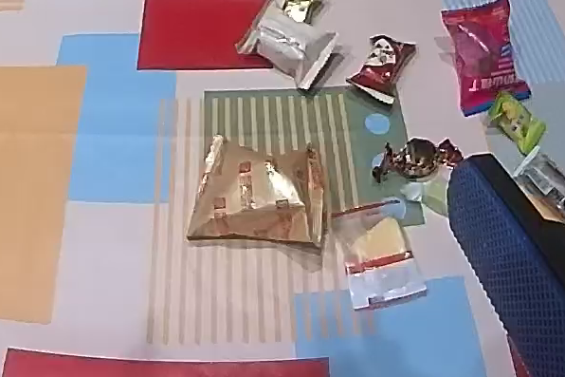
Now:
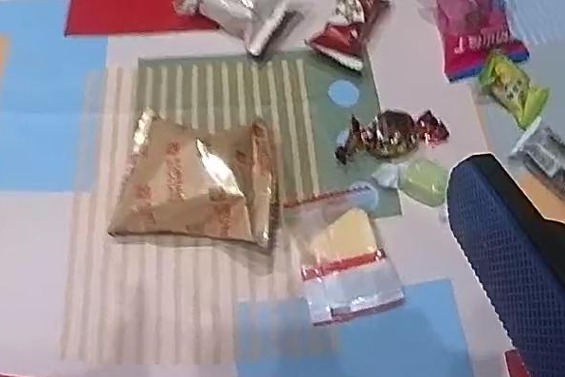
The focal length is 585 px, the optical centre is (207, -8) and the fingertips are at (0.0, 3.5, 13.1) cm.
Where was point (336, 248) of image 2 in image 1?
[373, 249]
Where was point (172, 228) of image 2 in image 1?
[241, 233]
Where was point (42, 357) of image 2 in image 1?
[129, 341]
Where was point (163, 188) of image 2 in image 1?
[237, 200]
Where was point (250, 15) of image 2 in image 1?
[301, 57]
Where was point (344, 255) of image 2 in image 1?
[380, 255]
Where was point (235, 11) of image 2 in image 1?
[288, 53]
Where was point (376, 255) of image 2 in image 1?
[405, 256]
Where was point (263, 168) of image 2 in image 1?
[316, 184]
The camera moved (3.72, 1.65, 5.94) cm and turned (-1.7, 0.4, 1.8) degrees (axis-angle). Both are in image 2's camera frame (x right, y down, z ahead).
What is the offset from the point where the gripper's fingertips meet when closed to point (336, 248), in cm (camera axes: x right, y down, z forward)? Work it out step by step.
Match in image 1: (373, 249)
Lens distortion: too large to triangulate
Estimated depth ≈ 24.5 cm
Right of the camera ≈ 5.9 cm
Down from the camera ≈ 11.7 cm
From the fingertips = (right, down, depth) − fingertips = (5.9, 11.7, 24.5) − (0.0, 3.5, 13.1) = (5.9, 8.2, 11.4) cm
Would the fingertips close on that exact spot? no
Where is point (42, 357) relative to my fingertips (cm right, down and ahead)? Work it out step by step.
Match in image 1: (129, 341)
Lens distortion: too large to triangulate
Estimated depth ≈ 21.9 cm
Right of the camera ≈ -7.5 cm
Down from the camera ≈ 16.5 cm
From the fingertips = (right, down, depth) − fingertips = (-7.5, 16.5, 21.9) − (0.0, 3.5, 13.1) = (-7.5, 13.0, 8.8) cm
Would the fingertips close on that exact spot? no
